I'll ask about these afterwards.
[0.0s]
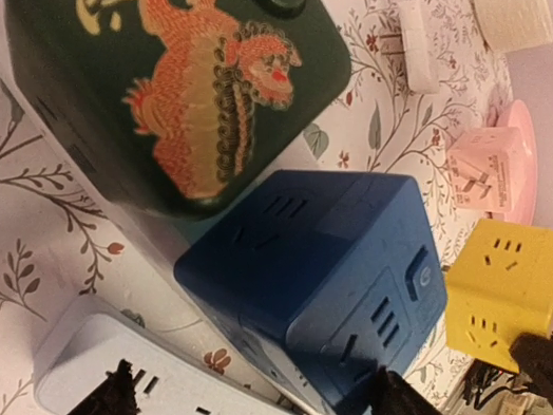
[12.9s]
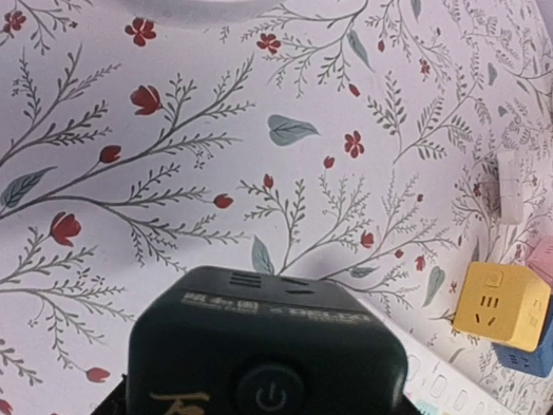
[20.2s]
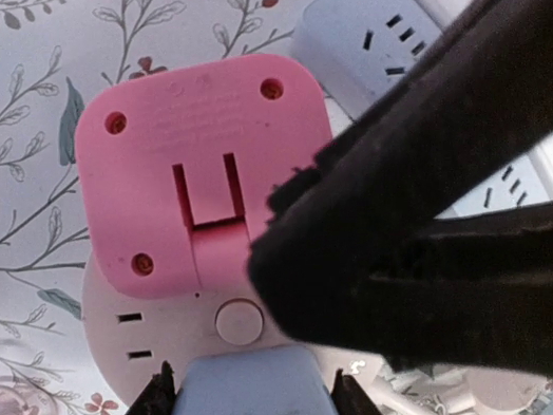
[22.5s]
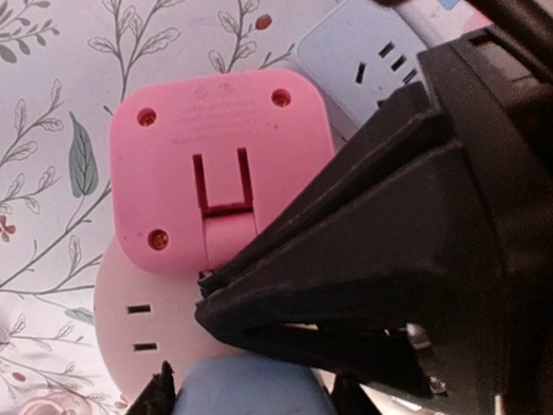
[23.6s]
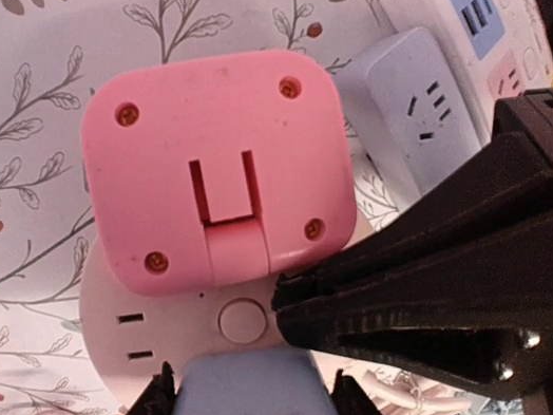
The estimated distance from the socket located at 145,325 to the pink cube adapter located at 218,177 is 5.1 centimetres.
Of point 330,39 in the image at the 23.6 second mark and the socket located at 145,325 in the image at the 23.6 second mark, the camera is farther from point 330,39 in the image at the 23.6 second mark.
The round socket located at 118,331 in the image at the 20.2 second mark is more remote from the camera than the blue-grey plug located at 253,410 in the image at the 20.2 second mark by 2.7 centimetres.
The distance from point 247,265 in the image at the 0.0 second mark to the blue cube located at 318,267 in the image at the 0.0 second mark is 2.1 centimetres.
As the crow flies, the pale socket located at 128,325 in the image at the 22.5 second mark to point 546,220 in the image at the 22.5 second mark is 10.7 centimetres.
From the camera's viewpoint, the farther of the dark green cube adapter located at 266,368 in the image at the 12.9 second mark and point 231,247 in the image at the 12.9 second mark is point 231,247 in the image at the 12.9 second mark.
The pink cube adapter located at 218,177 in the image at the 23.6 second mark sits 8.2 centimetres from the camera.
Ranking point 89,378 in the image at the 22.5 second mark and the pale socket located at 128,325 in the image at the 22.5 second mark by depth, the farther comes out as point 89,378 in the image at the 22.5 second mark.
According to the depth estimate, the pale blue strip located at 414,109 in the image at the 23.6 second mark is 12.6 centimetres from the camera.
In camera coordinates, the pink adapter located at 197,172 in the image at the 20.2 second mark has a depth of 8.3 centimetres.
